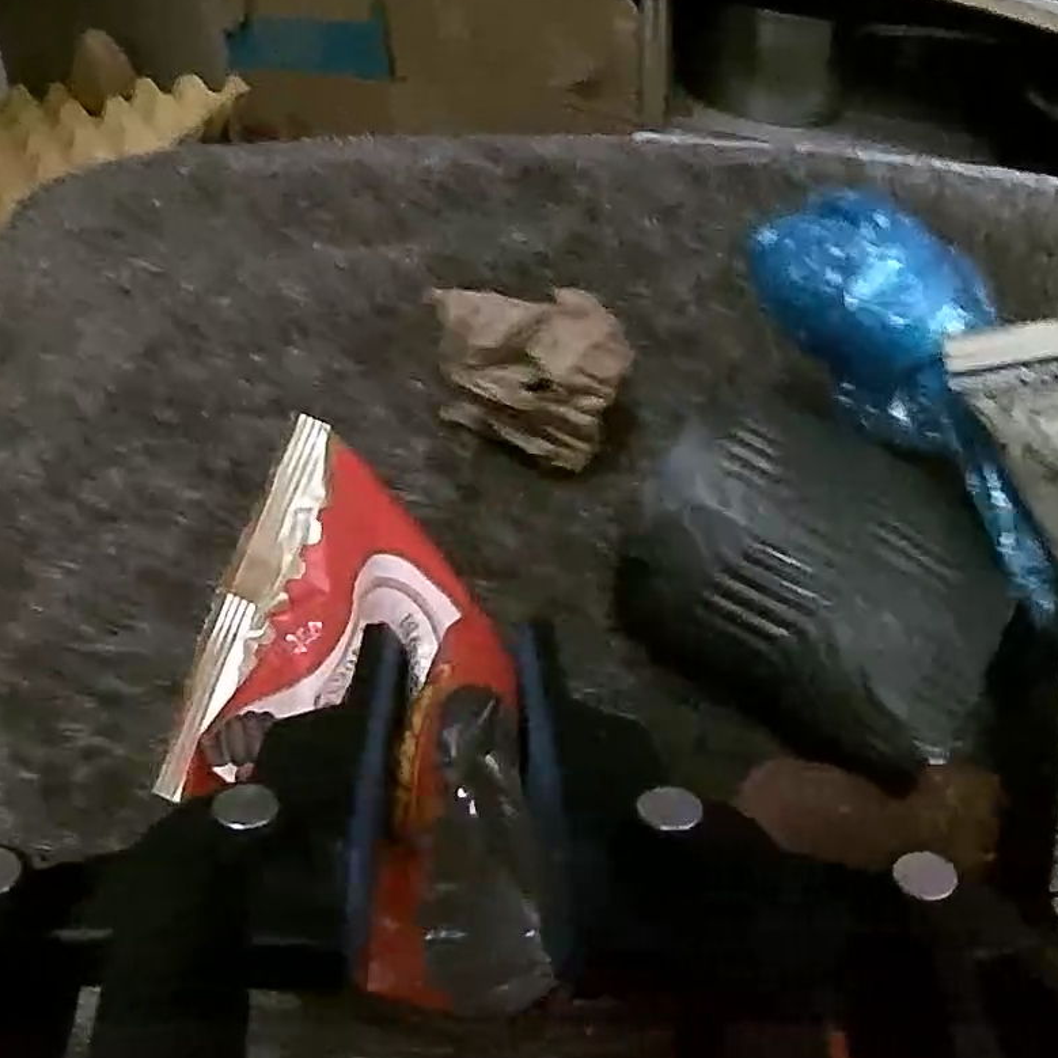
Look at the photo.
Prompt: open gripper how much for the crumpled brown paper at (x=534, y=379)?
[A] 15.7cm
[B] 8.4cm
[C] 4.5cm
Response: C

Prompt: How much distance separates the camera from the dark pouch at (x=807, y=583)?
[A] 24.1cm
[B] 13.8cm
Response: B

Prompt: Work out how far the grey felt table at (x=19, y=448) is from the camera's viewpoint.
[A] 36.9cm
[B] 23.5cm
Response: B

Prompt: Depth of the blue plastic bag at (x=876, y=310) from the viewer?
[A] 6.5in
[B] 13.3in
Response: A

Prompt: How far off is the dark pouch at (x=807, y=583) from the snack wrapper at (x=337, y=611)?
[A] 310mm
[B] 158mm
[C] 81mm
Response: C

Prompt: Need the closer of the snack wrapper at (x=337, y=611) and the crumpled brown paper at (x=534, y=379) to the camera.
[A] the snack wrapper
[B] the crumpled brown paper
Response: A

